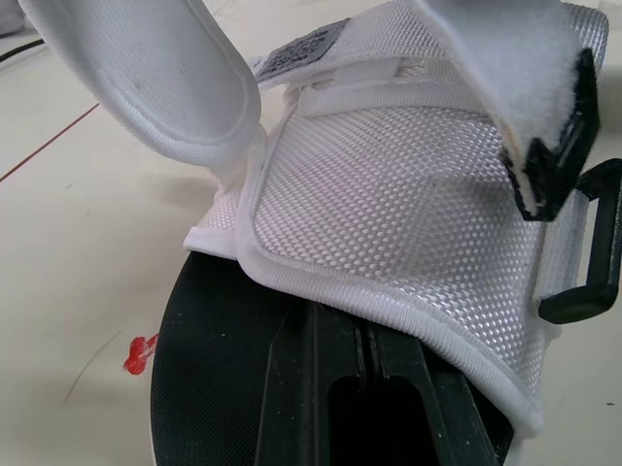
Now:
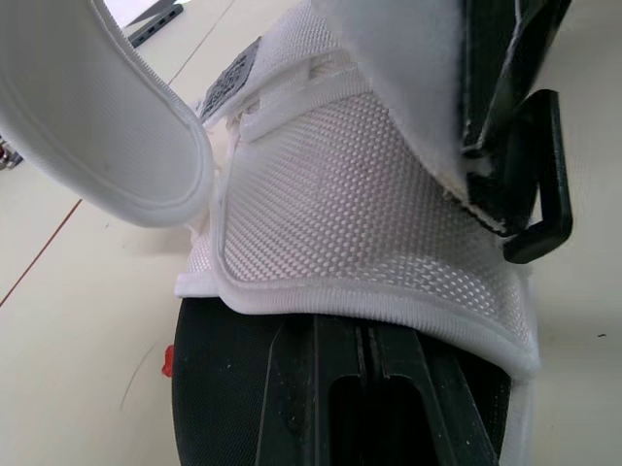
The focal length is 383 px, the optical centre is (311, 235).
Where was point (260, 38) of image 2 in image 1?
[349, 20]
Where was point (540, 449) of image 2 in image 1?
out of view
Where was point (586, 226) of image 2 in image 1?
hidden
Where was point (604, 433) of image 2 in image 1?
out of view
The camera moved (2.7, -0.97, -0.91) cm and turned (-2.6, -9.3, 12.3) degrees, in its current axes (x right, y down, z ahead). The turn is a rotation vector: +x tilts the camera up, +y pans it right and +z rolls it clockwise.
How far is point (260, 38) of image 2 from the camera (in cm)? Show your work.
Match in image 1: (349, 20)
Lens distortion: small
Corrected for the turn = (349, 20) rotated by (2.6, 9.3, -12.3) degrees = (363, -18)
Disparity in x = 363 − 260 = 103 px
Pixels from centre = 363 − 311 = 52 px
Depth = (focal length × move right − pixels from centre × move ahead) / disparity = (383 × 2.7 − 52 × (-0.91)) / 103 = (1034.1 − (-47.32)) / 103 = 1081.42 / 103 = 10.5 cm
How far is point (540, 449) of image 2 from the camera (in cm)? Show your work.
Match in image 1: out of view, so can't triangulate
Depth by eye ≈ 7.8 cm
